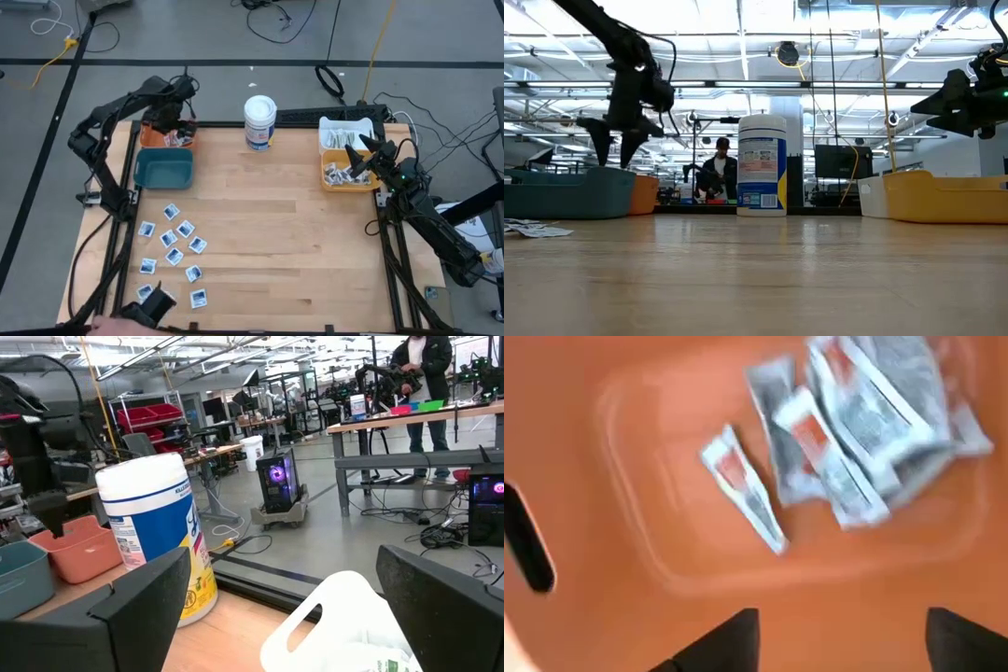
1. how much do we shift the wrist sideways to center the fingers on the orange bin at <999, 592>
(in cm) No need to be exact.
7cm to the right
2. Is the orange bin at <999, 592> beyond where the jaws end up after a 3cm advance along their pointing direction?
yes
